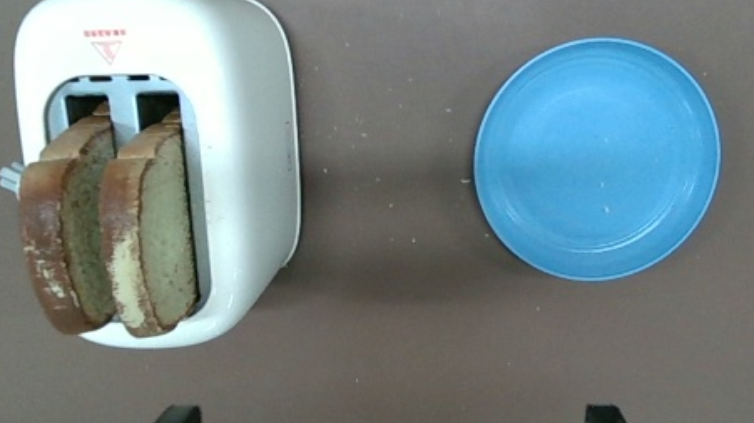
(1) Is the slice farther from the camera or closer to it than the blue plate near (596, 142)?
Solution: closer
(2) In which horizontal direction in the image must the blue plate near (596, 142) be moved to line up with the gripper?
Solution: left
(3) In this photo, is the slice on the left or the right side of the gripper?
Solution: left
